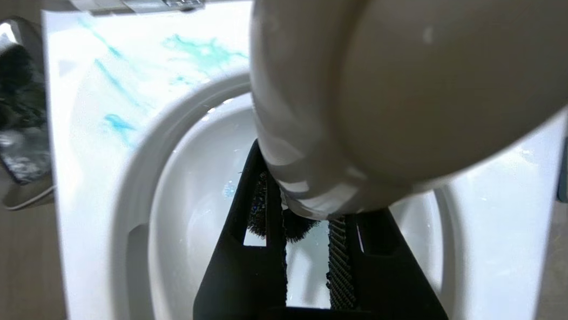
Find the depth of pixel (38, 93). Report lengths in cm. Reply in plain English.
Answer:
From the lens, pixel (38, 93) is about 55.1 cm away.
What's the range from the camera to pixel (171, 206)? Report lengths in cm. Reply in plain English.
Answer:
Seen from the camera, pixel (171, 206) lies at a depth of 36.3 cm.
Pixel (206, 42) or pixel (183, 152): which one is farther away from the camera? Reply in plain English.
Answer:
Ranking pixel (206, 42) and pixel (183, 152) by depth, the farther comes out as pixel (183, 152).
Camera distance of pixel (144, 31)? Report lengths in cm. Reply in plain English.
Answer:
The depth of pixel (144, 31) is 27.6 cm.
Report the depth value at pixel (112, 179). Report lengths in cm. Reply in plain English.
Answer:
In camera coordinates, pixel (112, 179) has a depth of 28.3 cm.
